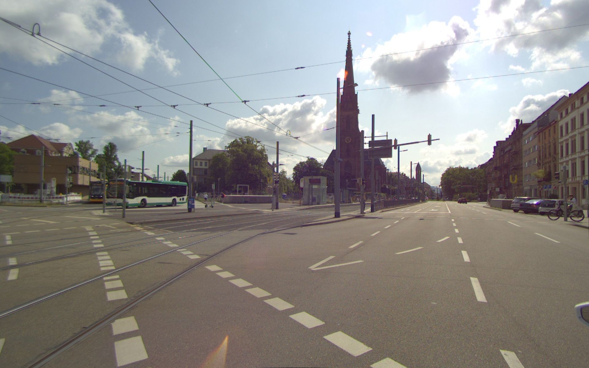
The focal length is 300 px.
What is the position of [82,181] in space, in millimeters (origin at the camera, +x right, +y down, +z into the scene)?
(-40342, -948, 56969)

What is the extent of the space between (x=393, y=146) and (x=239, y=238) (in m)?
18.7

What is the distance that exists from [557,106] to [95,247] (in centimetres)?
6957

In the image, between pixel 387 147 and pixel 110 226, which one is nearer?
pixel 110 226

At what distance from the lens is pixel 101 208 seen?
78.5ft

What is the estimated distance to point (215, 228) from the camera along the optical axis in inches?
540

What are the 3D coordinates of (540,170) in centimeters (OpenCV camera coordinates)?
(4701, -290, 5829)

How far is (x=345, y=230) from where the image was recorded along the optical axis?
506 inches

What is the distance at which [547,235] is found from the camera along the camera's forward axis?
11614mm

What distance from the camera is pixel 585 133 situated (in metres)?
43.0

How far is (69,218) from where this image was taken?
17.4 metres

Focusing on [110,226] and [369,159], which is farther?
[369,159]

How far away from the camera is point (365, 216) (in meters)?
19.6

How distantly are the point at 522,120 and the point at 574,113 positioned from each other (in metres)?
38.3

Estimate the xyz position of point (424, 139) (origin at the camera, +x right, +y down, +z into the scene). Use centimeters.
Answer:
(1033, -365, 2454)

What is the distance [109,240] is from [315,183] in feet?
123

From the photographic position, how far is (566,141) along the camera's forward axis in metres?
48.7

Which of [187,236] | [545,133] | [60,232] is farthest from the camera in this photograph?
[545,133]

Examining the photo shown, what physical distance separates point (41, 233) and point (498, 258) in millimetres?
15312

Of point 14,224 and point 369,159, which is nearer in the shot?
point 14,224

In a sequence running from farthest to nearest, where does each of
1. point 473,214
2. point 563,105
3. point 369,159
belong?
1. point 563,105
2. point 369,159
3. point 473,214

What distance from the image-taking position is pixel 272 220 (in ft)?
57.9

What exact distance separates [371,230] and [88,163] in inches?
2436
